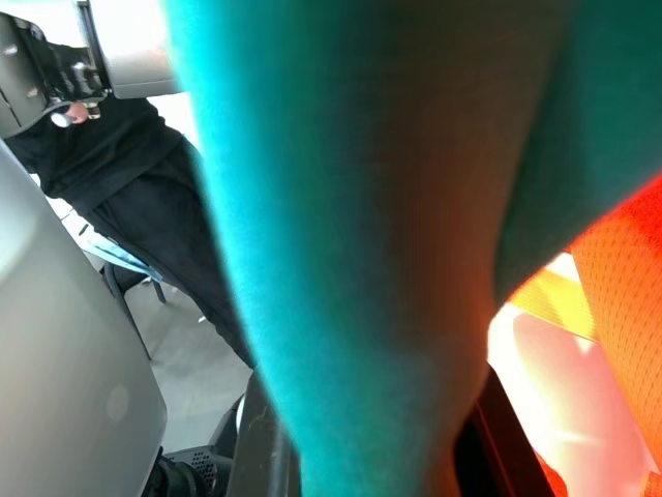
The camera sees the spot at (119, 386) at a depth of 221 millimetres.
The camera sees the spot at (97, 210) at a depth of 596 millimetres.
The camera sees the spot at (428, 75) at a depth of 47 millimetres.
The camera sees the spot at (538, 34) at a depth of 49 millimetres.
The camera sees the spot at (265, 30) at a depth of 39 millimetres.
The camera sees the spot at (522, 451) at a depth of 60 millimetres.
